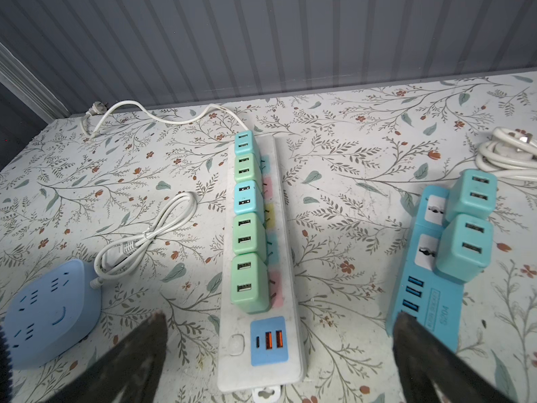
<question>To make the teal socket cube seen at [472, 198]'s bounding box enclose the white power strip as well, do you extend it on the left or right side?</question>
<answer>left</answer>
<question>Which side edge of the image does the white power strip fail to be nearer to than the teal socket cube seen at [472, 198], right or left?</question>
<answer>right</answer>
